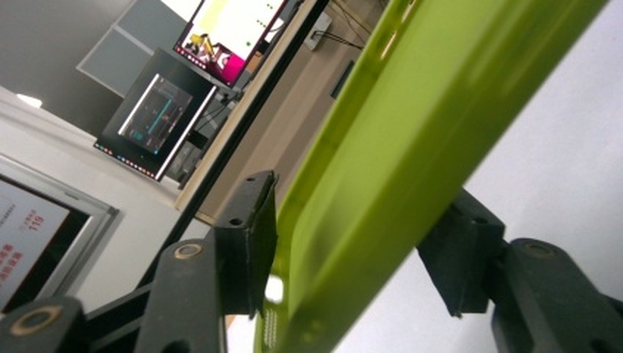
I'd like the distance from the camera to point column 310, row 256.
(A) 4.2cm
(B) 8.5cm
(B) 8.5cm
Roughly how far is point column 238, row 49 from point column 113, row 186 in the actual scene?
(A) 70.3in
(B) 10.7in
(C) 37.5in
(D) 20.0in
(C) 37.5in
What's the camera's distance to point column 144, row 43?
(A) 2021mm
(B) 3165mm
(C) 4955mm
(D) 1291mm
(A) 2021mm
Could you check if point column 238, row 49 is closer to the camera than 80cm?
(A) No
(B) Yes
(A) No
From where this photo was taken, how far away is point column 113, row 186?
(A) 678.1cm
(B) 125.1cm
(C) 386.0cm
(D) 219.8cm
(B) 125.1cm
